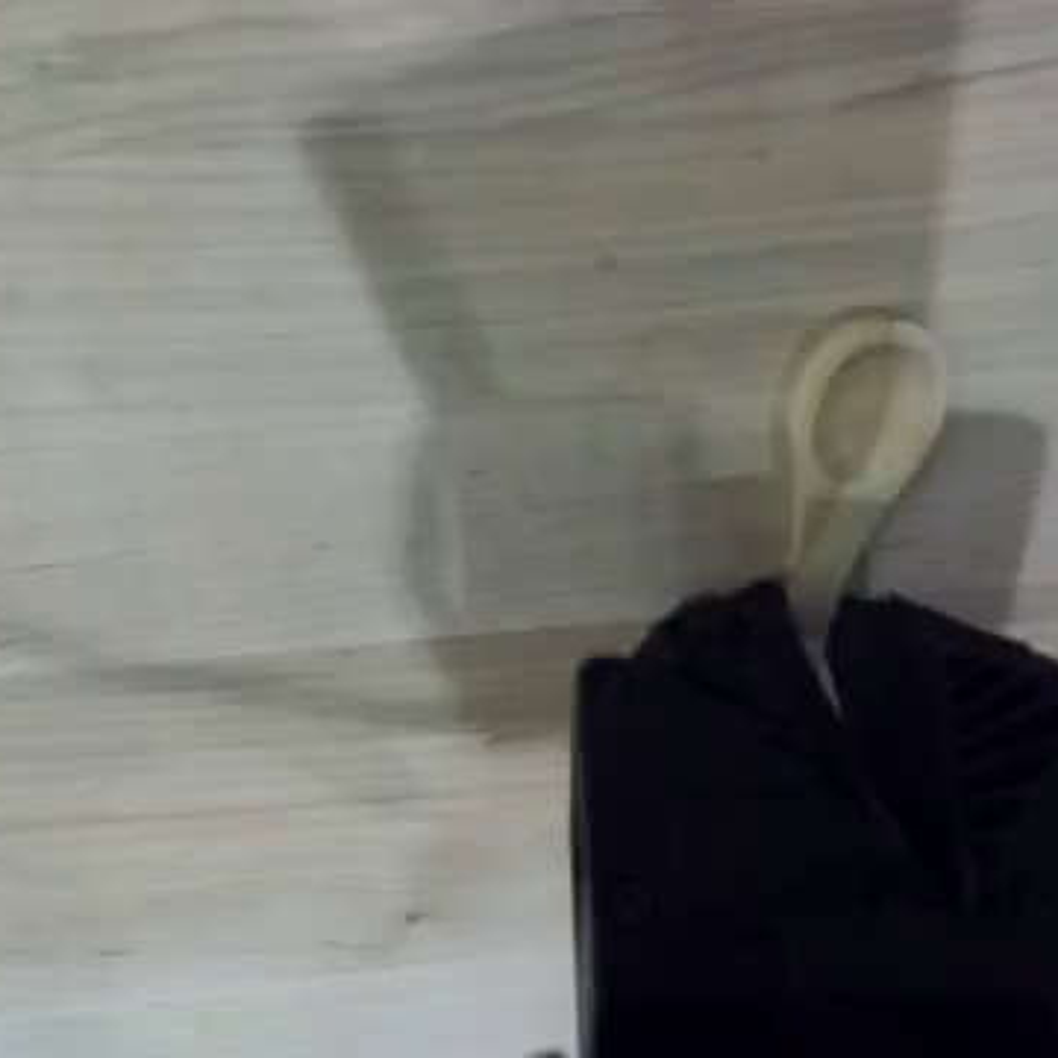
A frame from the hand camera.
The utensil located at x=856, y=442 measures 24 millimeters across.
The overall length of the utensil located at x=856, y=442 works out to 51 millimeters.
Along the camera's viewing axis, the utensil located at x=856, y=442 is 183 millimeters out.
